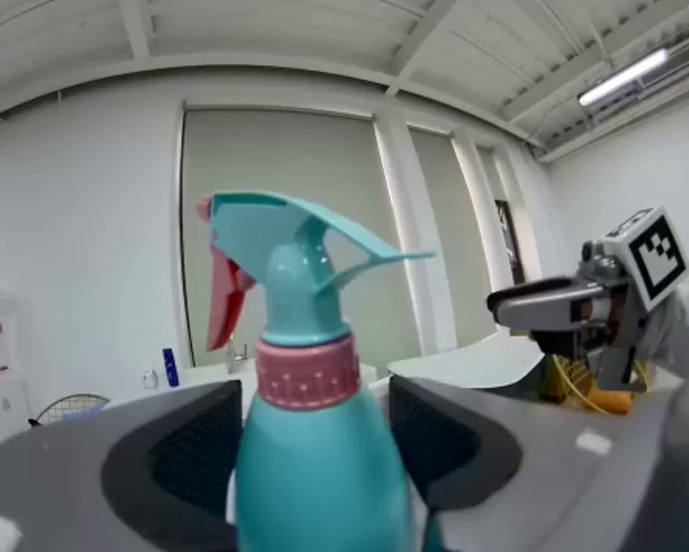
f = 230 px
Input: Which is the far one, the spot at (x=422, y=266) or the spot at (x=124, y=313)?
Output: The spot at (x=422, y=266).
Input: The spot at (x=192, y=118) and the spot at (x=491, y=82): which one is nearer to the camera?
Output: The spot at (x=192, y=118).
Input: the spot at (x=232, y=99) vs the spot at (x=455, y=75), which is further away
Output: The spot at (x=455, y=75).
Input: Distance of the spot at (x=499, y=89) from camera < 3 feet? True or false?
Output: False.
